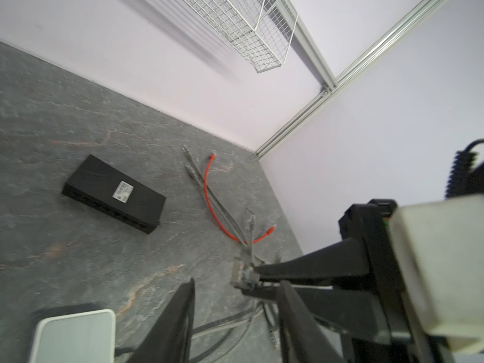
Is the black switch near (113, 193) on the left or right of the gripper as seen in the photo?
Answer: left
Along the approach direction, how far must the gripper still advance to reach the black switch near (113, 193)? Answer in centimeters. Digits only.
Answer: 22.0
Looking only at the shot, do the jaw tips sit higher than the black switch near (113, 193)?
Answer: no
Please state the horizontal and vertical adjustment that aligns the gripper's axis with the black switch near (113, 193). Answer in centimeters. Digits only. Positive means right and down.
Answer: -18.3, 7.6
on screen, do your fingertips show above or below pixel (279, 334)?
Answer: above
